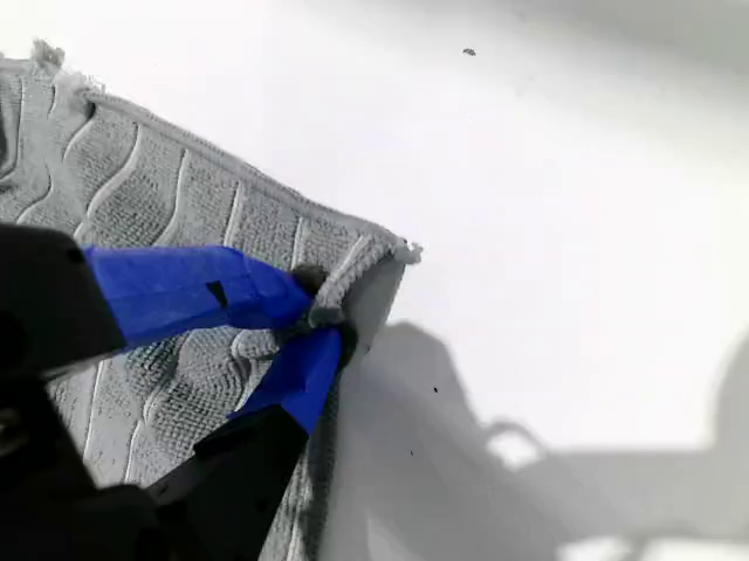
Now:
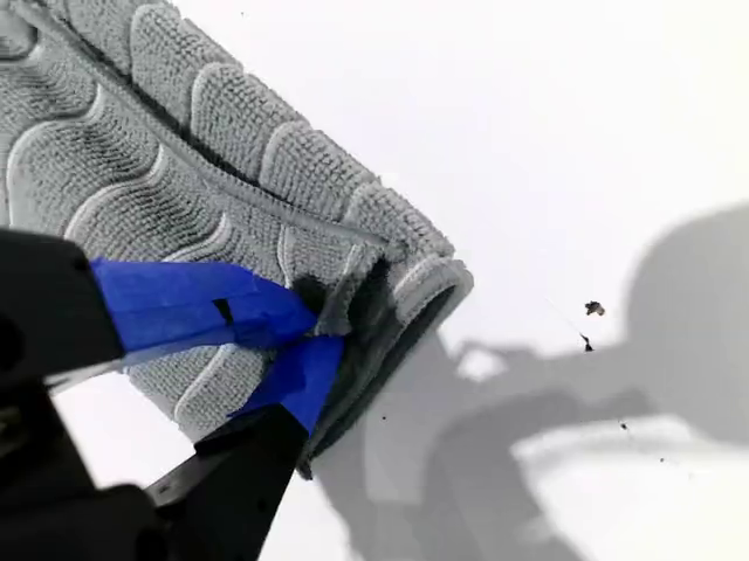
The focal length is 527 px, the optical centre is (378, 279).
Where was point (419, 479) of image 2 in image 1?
out of view
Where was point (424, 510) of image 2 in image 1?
out of view
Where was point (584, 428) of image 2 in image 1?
out of view
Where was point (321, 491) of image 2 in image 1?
out of view
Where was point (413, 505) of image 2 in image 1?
out of view
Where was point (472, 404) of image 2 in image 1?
out of view
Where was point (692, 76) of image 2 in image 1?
out of view
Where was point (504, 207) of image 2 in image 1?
out of view
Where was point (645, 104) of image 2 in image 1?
out of view
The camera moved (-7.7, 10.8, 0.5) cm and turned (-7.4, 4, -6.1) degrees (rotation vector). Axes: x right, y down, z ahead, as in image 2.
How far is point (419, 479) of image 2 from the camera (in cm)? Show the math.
Same point in image 1: out of view, so can't triangulate
Depth: about 15.4 cm
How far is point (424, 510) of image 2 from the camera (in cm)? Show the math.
Same point in image 1: out of view, so can't triangulate
Depth: about 15.7 cm
